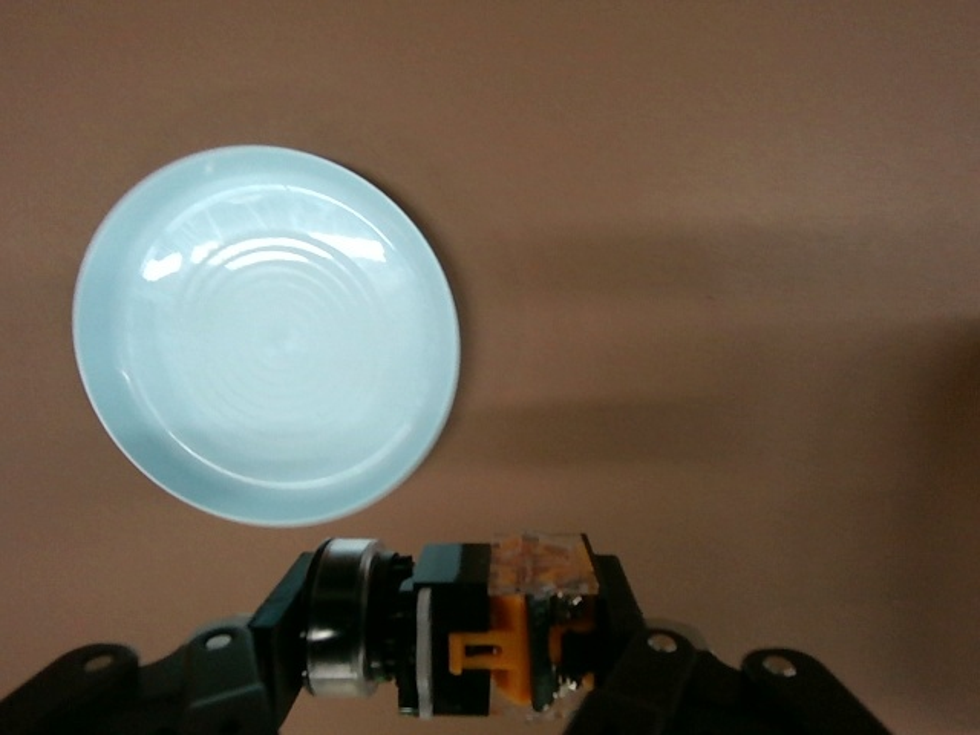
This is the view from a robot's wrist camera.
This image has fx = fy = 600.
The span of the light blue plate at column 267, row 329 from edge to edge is 18 cm.
